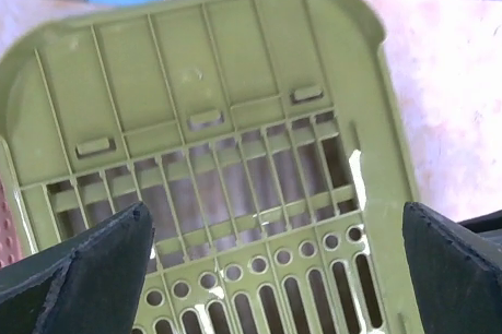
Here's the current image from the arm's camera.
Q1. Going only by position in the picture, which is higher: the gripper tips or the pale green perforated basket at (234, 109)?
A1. the pale green perforated basket at (234, 109)

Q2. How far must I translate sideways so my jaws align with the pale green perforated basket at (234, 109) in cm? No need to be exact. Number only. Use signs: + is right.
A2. -3

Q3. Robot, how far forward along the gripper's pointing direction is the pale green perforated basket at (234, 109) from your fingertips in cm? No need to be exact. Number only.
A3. 11

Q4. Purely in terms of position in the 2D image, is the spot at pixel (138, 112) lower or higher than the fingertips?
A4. higher

